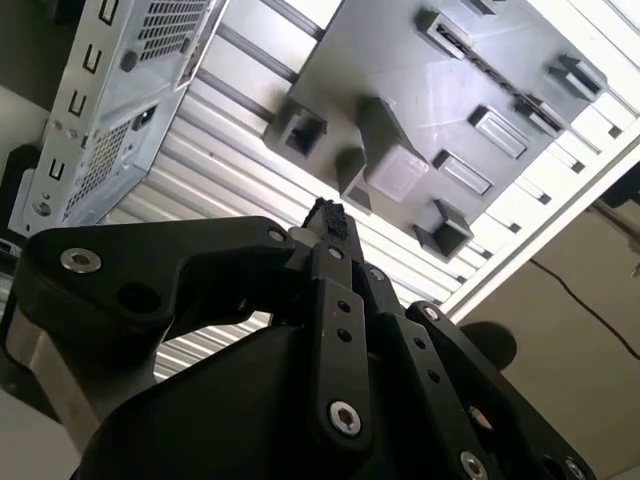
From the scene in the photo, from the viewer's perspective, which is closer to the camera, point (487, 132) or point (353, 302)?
point (353, 302)

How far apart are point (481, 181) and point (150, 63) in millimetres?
287

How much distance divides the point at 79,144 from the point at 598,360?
2.057 meters

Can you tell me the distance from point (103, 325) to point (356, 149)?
0.314m

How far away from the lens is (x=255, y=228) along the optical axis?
0.103m

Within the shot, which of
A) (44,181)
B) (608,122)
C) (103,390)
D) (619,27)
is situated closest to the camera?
(103,390)

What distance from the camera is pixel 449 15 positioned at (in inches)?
11.74

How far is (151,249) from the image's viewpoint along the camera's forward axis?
80mm

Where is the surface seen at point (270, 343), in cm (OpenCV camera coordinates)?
(-1.0, 2.1, 8.0)

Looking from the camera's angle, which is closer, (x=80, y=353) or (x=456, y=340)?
(x=80, y=353)

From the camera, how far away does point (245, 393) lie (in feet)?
0.219

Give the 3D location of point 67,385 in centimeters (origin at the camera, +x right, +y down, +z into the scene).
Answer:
(-4.1, 2.4, 6.4)

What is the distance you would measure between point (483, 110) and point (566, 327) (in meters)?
1.564

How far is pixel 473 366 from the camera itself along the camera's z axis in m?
0.099

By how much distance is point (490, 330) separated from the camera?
1562 millimetres

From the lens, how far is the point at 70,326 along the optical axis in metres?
0.065

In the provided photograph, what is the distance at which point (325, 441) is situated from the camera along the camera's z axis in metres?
0.058

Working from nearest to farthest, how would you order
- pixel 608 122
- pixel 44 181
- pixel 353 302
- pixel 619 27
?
pixel 353 302 → pixel 44 181 → pixel 619 27 → pixel 608 122

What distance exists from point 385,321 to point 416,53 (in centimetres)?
27.9

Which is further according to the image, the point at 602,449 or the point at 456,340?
the point at 602,449

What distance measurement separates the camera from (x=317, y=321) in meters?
0.082

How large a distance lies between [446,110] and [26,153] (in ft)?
0.978

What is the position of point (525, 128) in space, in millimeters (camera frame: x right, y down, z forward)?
(179, -96, 340)
